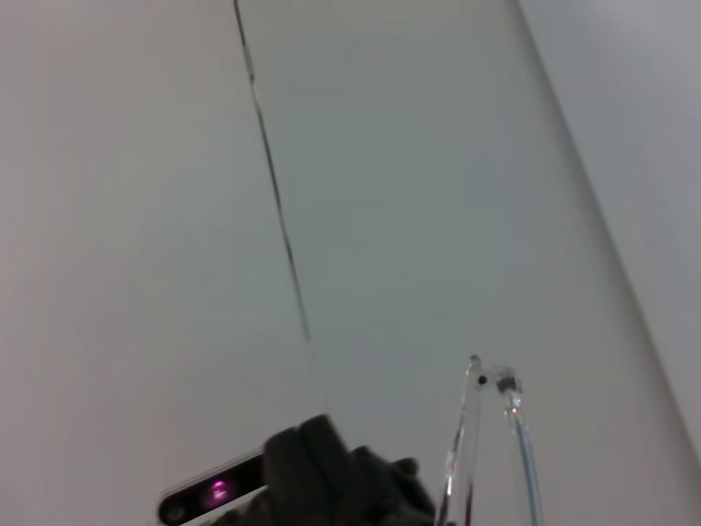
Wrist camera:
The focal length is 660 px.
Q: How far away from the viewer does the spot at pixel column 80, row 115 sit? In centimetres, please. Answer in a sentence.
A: The spot at pixel column 80, row 115 appears at a camera distance of 72.1 cm.
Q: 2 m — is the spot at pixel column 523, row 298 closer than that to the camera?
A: yes
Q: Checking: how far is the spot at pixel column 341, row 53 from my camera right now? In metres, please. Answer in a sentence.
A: Looking through the camera, the spot at pixel column 341, row 53 is about 0.765 m away.
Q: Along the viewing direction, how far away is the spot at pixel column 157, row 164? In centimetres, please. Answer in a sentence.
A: From the viewpoint of this photo, the spot at pixel column 157, row 164 is 71.1 cm away.
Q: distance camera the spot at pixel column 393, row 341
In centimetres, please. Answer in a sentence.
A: The estimated depth of the spot at pixel column 393, row 341 from the camera is 68.1 cm.
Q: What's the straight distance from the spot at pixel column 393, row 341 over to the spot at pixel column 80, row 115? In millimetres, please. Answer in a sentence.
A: Measured point to point, the spot at pixel column 393, row 341 and the spot at pixel column 80, row 115 are 414 mm apart.
